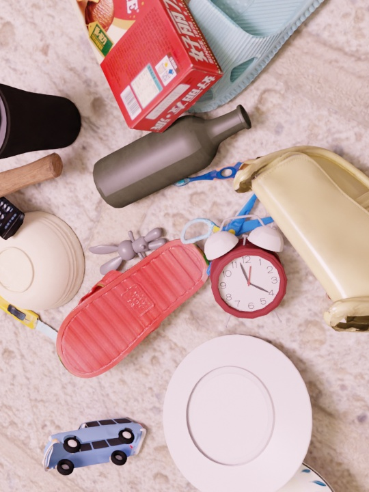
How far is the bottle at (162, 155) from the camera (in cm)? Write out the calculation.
Opposite edges: (97, 189), (248, 116)
True span across the view ≈ 21.2 cm
Span in pixels = √((248 - 97)² + (189 - 116)²) = 168 px
Focal length ≈ 630 px
Distance = focal length · true span / span in pixels = 630 · 21.2 / 168 = 79.5 cm
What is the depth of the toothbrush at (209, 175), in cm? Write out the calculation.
Opposite edges: (174, 185), (242, 164)
True span across the view ≈ 9.1 cm
Span in pixels = √((242 - 174)² + (185 - 164)²) = 71 px
Distance = focal length · true span / span in pixels = 630 · 9.1 / 71 = 80.7 cm
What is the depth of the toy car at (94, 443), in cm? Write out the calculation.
Opposite edges: (43, 455), (145, 436)
True span across the view ≈ 14.7 cm
Span in pixels = √((145 - 43)² + (455 - 436)²) = 104 px
Distance = focal length · true span / span in pixels = 630 · 14.7 / 104 = 89.0 cm
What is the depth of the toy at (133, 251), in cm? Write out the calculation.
Opposite edges: (99, 269), (168, 241)
True span across the view ≈ 10.3 cm
Span in pixels = √((168 - 99)² + (269 - 241)²) = 74 px
Distance = focal length · true span / span in pixels = 630 · 10.3 / 74 = 87.7 cm
